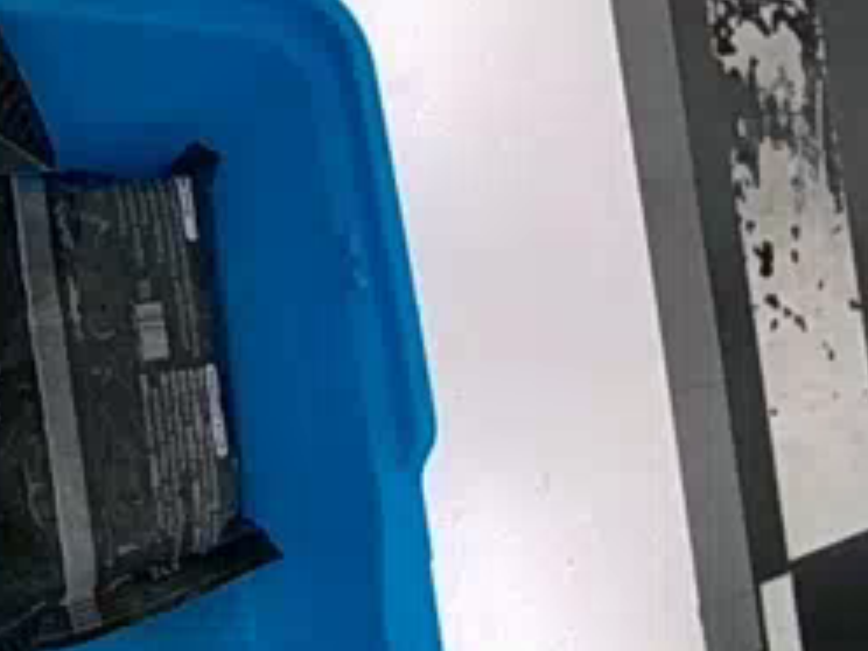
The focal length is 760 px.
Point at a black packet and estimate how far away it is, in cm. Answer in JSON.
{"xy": [54, 264], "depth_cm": 18.2}
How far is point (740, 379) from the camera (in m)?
1.531
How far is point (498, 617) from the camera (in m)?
0.285
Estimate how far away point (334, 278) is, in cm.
18.8
